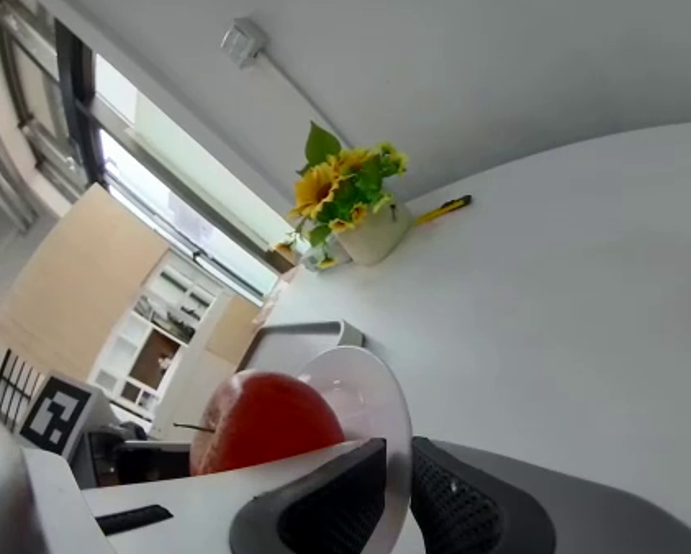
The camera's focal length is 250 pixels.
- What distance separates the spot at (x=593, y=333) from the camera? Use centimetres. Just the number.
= 10.5
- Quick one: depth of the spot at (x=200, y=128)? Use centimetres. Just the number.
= 66.1
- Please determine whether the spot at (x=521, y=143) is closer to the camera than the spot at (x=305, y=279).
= Yes.
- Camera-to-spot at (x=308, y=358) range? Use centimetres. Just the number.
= 34.0
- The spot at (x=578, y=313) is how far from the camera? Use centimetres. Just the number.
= 12.1
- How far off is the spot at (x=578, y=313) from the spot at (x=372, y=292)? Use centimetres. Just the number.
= 25.7
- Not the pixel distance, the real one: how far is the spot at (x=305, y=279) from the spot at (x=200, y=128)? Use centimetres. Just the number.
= 54.9
